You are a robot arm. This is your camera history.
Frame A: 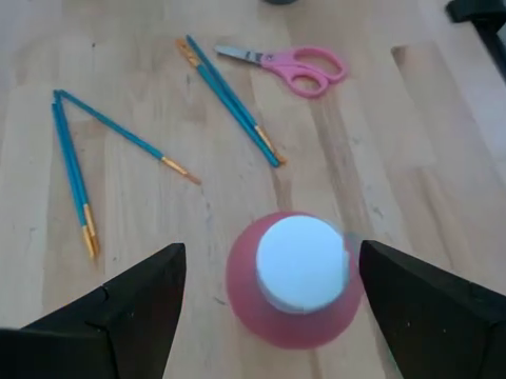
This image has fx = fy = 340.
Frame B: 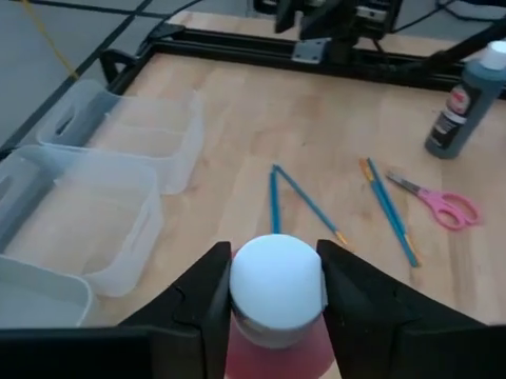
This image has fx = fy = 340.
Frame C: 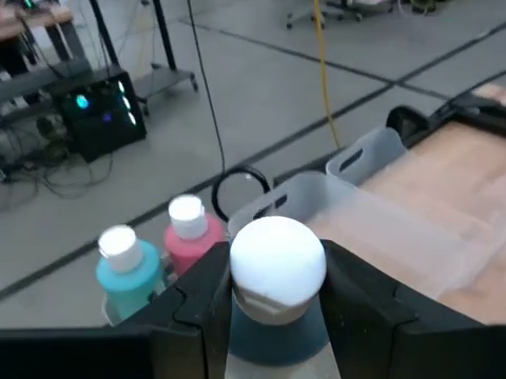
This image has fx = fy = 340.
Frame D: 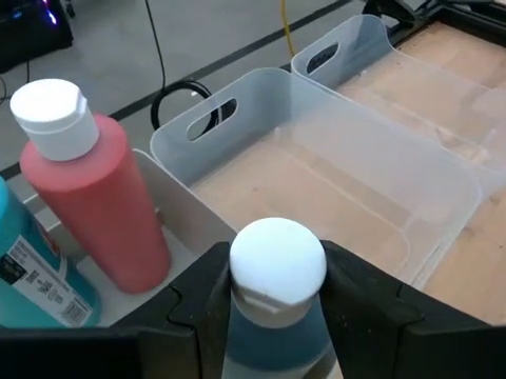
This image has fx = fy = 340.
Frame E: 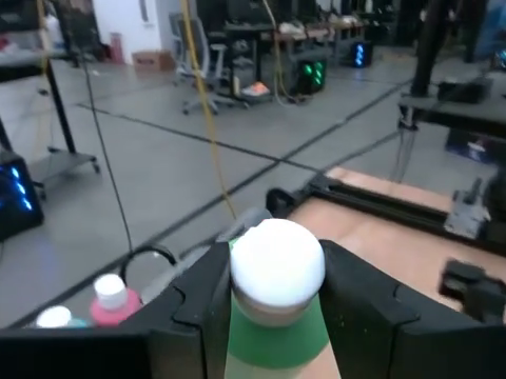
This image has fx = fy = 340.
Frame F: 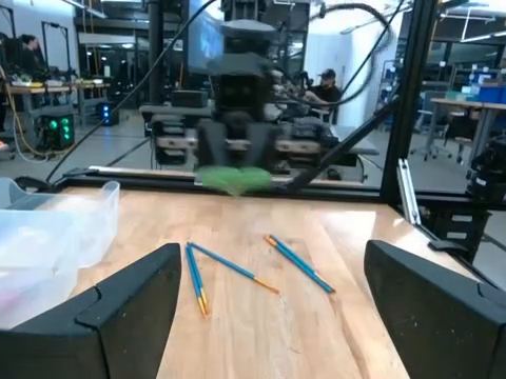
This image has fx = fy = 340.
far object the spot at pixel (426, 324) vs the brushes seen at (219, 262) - The brushes seen at (219, 262).
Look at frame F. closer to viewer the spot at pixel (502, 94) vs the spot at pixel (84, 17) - The spot at pixel (502, 94).
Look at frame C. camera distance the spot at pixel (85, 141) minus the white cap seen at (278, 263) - 209.2 centimeters.
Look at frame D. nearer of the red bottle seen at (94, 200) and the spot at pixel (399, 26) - The red bottle seen at (94, 200).
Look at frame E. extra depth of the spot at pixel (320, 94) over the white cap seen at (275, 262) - 504.1 centimeters.
